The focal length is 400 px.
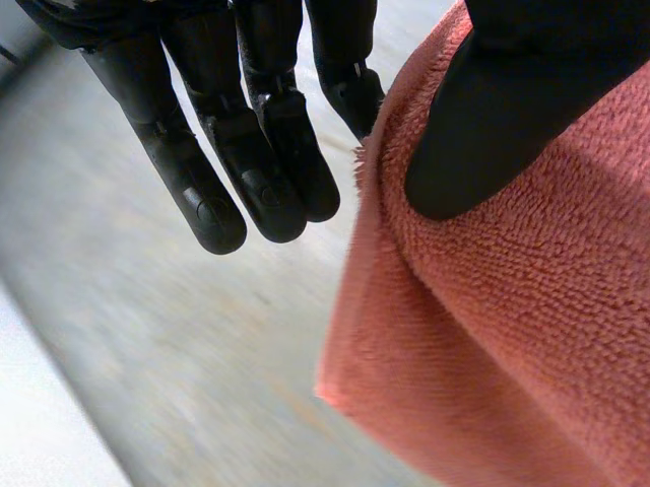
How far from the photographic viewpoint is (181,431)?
1.761ft

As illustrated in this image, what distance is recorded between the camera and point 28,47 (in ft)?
3.597

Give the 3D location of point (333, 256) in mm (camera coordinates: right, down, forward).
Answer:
(11, 13, 563)

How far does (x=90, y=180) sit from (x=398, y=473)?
0.789 meters

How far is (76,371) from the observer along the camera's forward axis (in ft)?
2.099

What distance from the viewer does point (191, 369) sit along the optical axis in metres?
0.568

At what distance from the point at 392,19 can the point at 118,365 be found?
74.9 centimetres

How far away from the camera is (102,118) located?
35.40 inches

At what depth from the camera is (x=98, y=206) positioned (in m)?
0.780

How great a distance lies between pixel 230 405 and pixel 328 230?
274mm

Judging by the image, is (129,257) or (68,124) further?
(68,124)

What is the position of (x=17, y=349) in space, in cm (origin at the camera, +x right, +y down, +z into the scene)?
(-52.6, 17.6, 67.5)

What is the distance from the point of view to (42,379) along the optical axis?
0.640 m

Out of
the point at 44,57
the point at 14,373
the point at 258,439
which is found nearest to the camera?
the point at 258,439

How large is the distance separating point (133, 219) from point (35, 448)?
0.381 m

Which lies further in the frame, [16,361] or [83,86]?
[83,86]

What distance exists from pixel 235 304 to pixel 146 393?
0.182m

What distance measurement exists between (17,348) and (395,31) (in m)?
0.855

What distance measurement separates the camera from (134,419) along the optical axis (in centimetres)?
56.9

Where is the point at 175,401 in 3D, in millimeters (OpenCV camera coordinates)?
(-212, 218, 558)

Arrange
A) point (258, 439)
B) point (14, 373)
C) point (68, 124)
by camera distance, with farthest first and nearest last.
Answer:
point (68, 124), point (14, 373), point (258, 439)

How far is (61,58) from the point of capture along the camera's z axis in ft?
3.546

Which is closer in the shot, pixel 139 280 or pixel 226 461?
pixel 226 461
